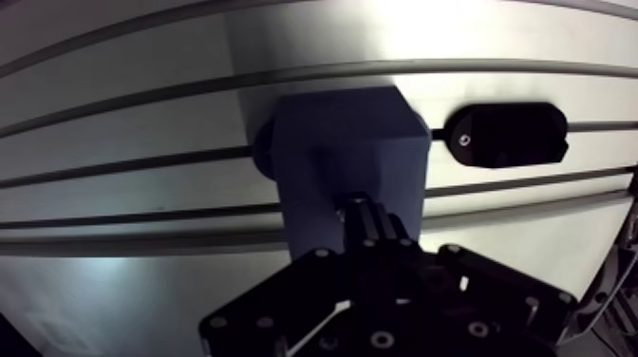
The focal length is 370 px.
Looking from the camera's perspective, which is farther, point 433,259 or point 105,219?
point 105,219

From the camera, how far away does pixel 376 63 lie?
216 mm

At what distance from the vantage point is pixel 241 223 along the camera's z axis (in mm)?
283

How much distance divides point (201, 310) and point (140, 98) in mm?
208

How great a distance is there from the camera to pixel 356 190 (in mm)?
179

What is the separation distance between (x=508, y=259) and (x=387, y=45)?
228 mm

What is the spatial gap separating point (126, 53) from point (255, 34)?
85mm

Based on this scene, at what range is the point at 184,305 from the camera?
12.75 inches

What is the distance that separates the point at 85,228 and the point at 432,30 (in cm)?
32.1

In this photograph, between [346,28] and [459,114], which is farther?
[459,114]

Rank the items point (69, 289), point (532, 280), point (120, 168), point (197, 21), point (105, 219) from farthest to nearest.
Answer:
point (69, 289) > point (105, 219) > point (120, 168) > point (197, 21) > point (532, 280)

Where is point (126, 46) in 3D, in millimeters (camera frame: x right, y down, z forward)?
(-114, -86, 201)

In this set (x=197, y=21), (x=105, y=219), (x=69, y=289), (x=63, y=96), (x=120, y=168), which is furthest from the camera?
(x=69, y=289)

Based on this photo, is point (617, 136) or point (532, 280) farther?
point (617, 136)

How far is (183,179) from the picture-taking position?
25.8 cm

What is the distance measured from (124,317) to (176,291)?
9.7 cm

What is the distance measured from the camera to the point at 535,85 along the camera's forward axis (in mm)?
215

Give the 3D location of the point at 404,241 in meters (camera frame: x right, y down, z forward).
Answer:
(0.039, 0.023, 0.137)

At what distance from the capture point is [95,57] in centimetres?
20.2

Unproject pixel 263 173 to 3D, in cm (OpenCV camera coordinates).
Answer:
(-2.8, -0.6, 24.3)

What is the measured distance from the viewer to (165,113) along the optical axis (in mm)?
228

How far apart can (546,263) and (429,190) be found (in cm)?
16.8

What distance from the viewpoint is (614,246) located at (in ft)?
1.005
